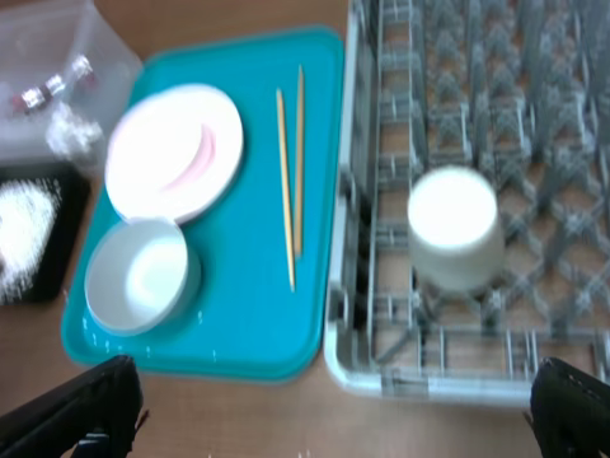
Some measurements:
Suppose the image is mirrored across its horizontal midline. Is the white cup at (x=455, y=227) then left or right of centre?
right
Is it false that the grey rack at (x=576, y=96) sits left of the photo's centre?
yes
